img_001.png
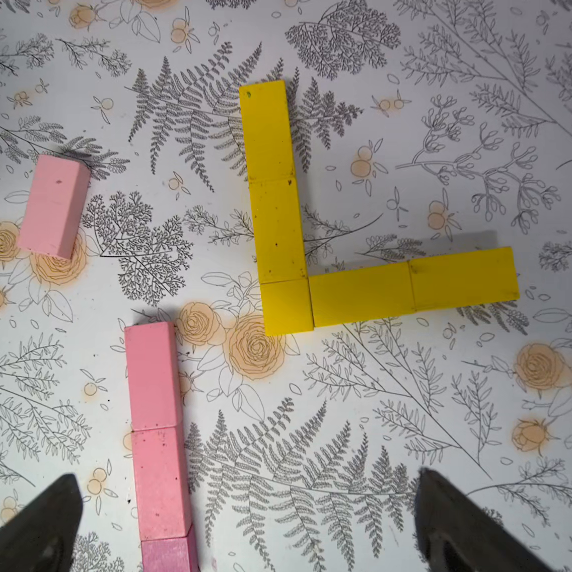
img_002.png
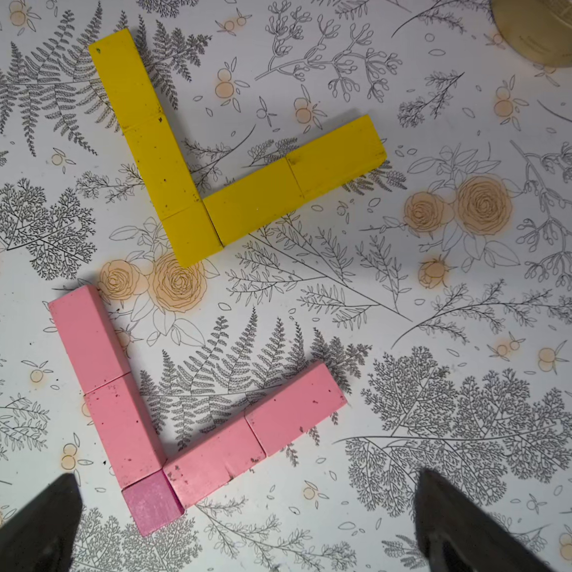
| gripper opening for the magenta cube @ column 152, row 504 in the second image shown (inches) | 1.2 |
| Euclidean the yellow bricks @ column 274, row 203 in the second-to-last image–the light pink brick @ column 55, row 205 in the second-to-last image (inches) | 5.7 |
